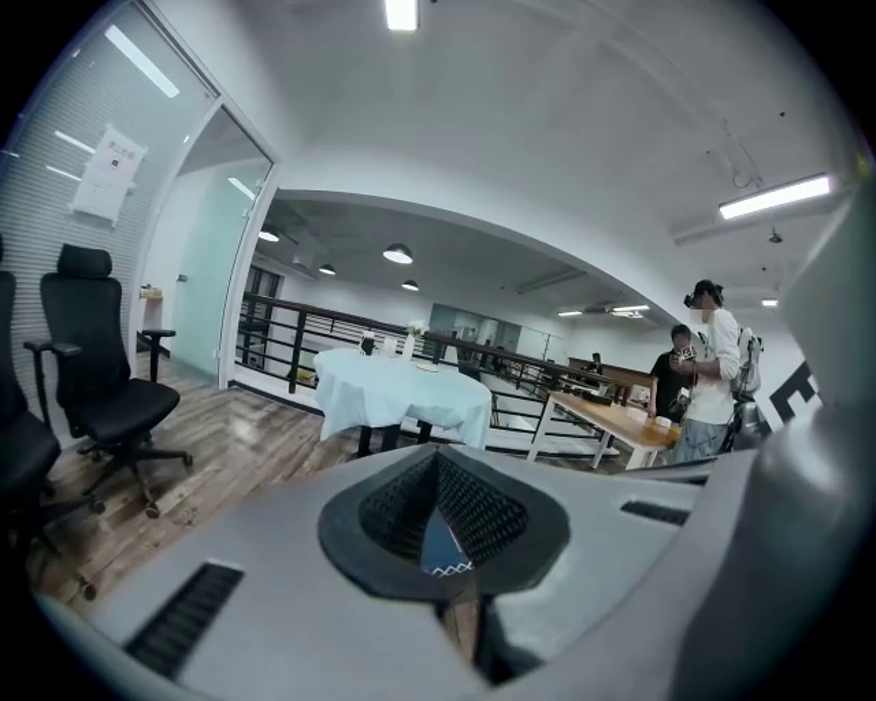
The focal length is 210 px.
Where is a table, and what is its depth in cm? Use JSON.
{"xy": [396, 388], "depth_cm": 81.7}
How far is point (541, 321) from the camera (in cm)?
622.6
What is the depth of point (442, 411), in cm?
75.7
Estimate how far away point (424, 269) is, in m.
5.850
